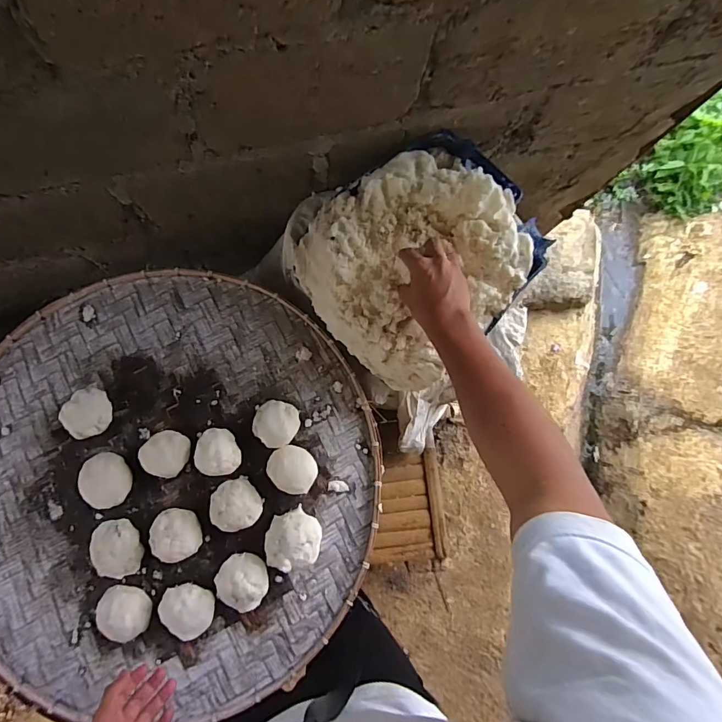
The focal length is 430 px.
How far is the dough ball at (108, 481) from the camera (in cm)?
69.5
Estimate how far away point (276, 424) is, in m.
0.678
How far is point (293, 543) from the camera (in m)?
0.640
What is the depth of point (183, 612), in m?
0.637
